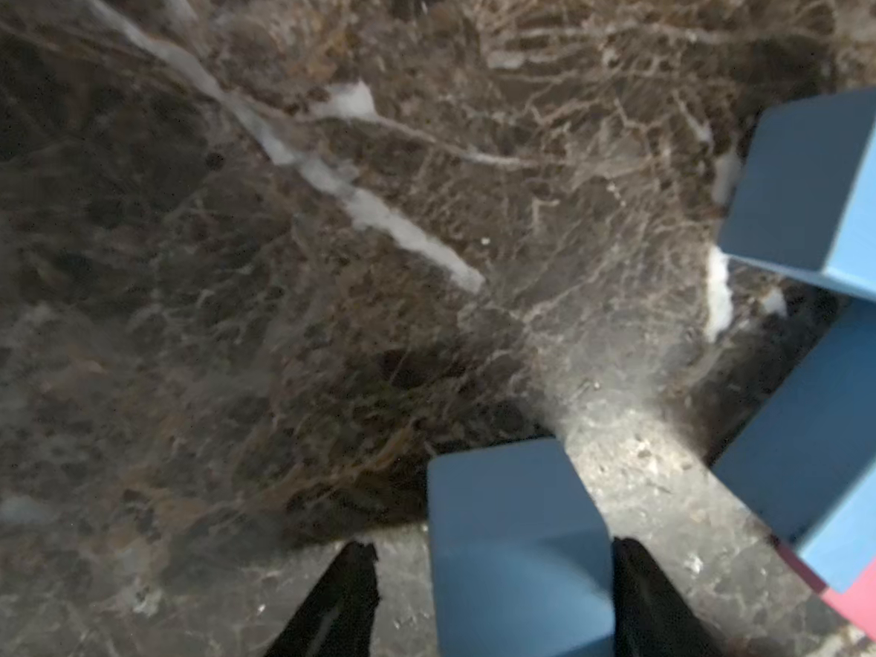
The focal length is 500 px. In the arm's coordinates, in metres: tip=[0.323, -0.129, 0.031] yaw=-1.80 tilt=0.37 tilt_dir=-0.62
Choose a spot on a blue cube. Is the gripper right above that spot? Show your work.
Blue cube: pixel (515, 586)
Spot straight below the gripper: (483, 561)
Offset right in the image ≈ 0.002 m
Offset up in the image ≈ 0.009 m (as if seen from straight overhead; perspective puts the point's pixel below the landing spot)
Image right, in the arm's axes = (cos(yaw), sin(yaw)) = (cos(-1.80), sin(-1.80)) = (-0.227, -0.974)
Image up, in the arm's axes = (-sin(yaw), cos(yaw)) = (0.974, -0.227)
Move = offset right × image right + offset up × image up = 0.002 × (-0.227, -0.974) + 0.009 × (0.974, -0.227) = (0.008, -0.004) m
New position = tip + move = (0.323, -0.129) + (0.008, -0.004) = (0.331, -0.133) m
Length of the move = √(0.008² + (-0.004)²) = 0.009 m
Lined up (within 0.02 m)? 0.009 < 0.02, so yes
